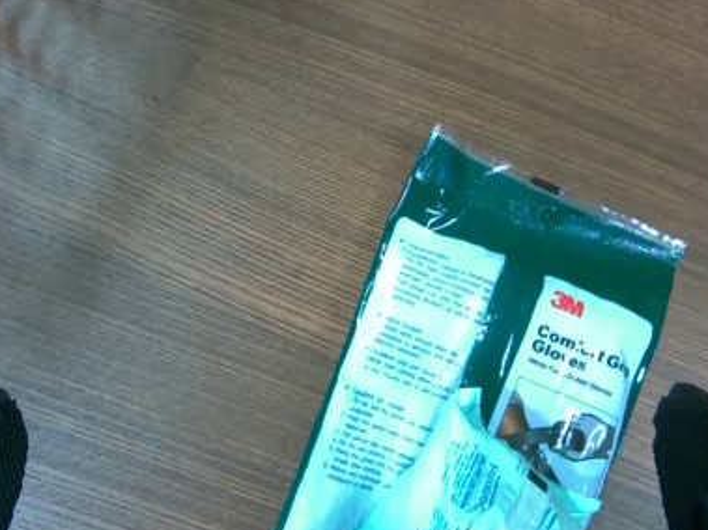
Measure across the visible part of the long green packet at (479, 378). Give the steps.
Actual size ≈ 12.8 cm
Opposite edges: (349, 331), (623, 430)
Size in the image = sqrt((623 - 349)^2 + (430 - 331)^2) = 291 px
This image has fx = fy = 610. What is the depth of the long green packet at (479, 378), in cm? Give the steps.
Depth = focal length * actual size / size in the image = 610 * 12.8 / 291 = 26.8 cm
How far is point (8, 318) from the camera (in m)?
0.262
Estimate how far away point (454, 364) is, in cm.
26.2
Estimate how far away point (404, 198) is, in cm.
27.7
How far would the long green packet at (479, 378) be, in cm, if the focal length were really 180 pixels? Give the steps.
Depth = focal length * actual size / size in the image = 180 * 12.8 / 291 = 7.9 cm
